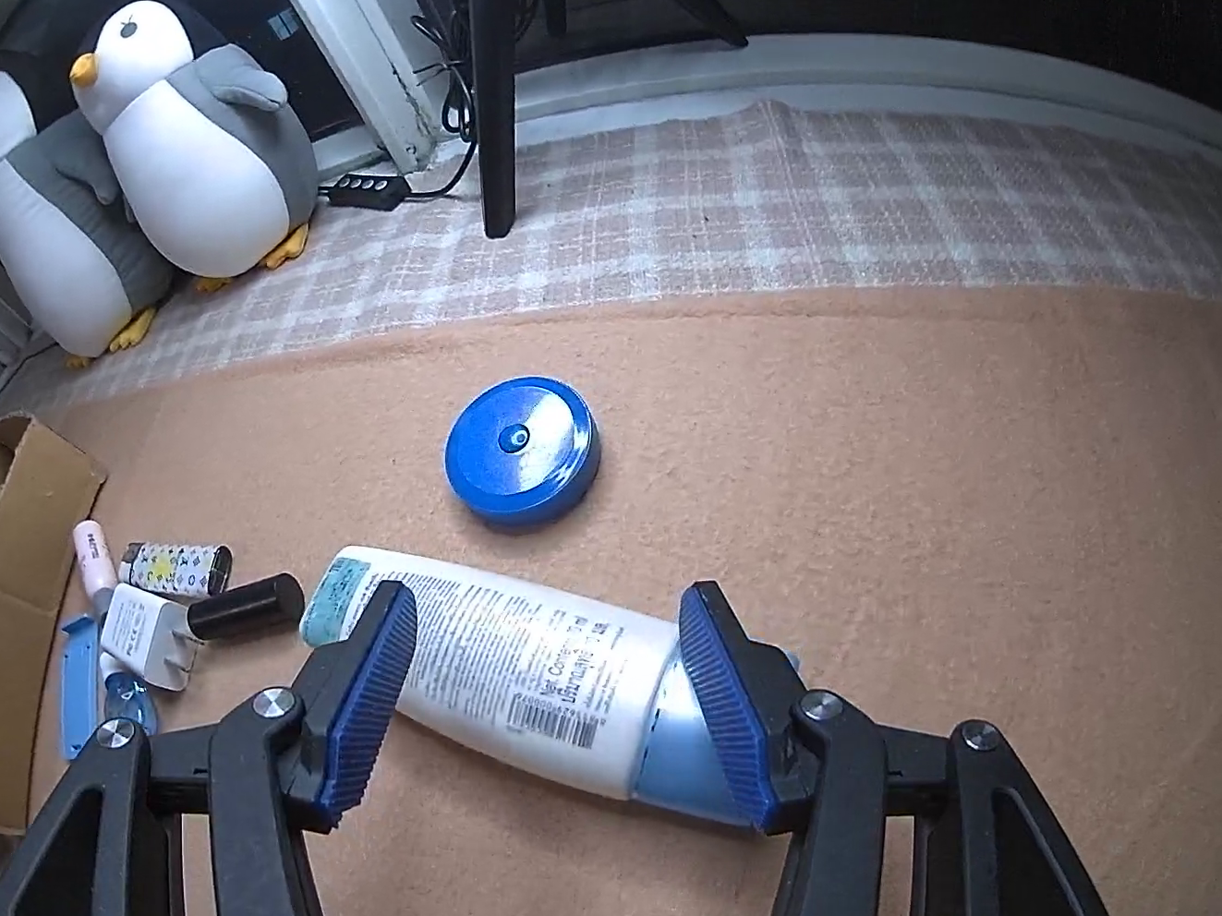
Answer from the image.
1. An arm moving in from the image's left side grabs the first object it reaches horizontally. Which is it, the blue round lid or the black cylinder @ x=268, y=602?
The black cylinder
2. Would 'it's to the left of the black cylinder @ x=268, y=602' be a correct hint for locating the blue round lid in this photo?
No
